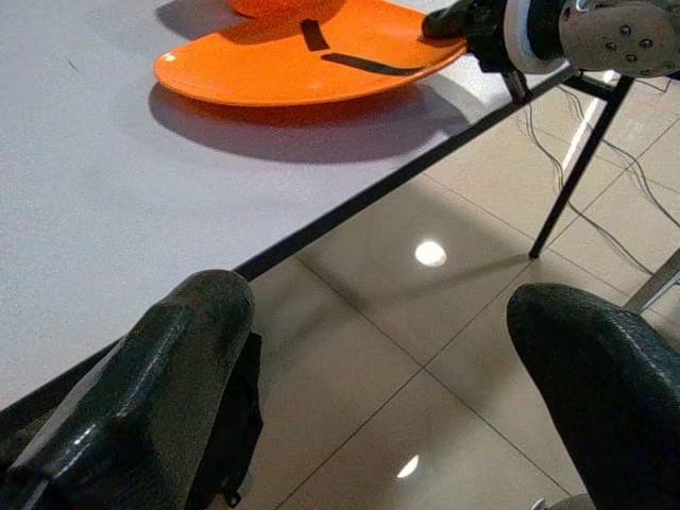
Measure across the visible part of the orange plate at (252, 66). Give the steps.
Real size ≈ 20.7 cm
Endpoints: (162, 84), (419, 33)
Size in pixels = √((419 - 162)² + (84 - 33)²) = 262 px
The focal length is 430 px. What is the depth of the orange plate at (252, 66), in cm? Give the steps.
Depth = focal length · real size / size in pixels = 430 · 20.7 / 262 = 34.0 cm
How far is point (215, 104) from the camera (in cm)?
30.8
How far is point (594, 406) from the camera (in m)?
0.072
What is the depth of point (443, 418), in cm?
84.4
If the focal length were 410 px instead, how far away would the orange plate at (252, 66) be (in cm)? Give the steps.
Depth = focal length · real size / size in pixels = 410 · 20.7 / 262 = 32.4 cm
